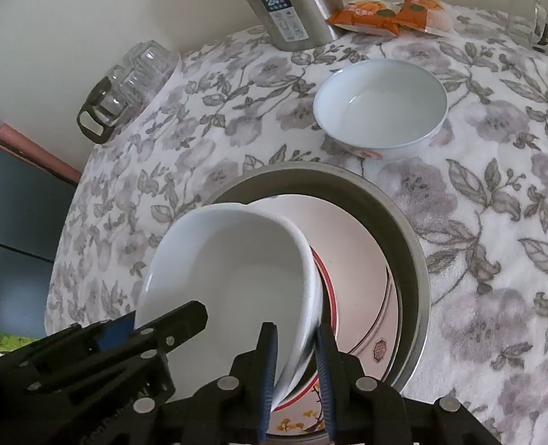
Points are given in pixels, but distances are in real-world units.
Query: Measure the spot at pixel (323,95) to the spot at pixel (445,387), straight line.
Result: 0.263 m
Query: What's the camera depth reading for the spot at pixel (443,238)?
Result: 0.188 m
Query: Please tell me the depth of the spot at pixel (323,95) as seen from the camera.
Result: 0.231 m
Query: For this image, determine the depth of the spot at pixel (445,387).
Result: 0.145 m
Query: The spot at pixel (242,162) from the spot at pixel (256,146), distance?
Result: 0.024 m
Query: What's the depth of the spot at pixel (256,146) in this frame?
Result: 0.312 m
Query: Figure out whether the spot at pixel (134,234) or the spot at pixel (394,403) is nearer the camera.
Result: the spot at pixel (394,403)
Query: Is the spot at pixel (242,162) out past 0.6 m from the camera?
Result: nope
